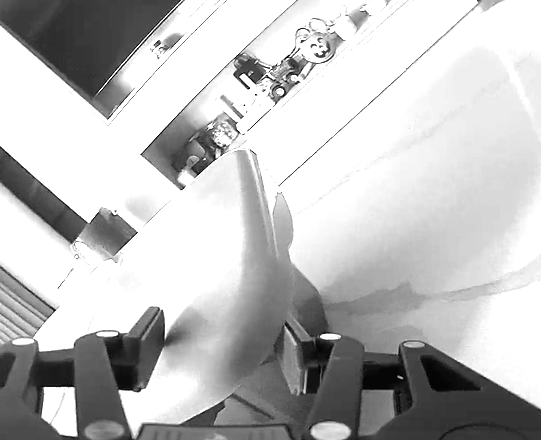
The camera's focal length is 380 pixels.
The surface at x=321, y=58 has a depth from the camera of 1.87 meters.
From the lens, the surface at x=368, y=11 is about 1.80 meters away.
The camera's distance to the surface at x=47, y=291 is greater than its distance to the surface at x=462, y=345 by 1.58 meters.
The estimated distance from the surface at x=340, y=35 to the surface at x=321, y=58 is 0.18 meters.
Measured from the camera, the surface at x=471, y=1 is 1.63 meters away.
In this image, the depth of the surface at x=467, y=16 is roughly 1.66 meters.
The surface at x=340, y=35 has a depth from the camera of 1.86 meters.
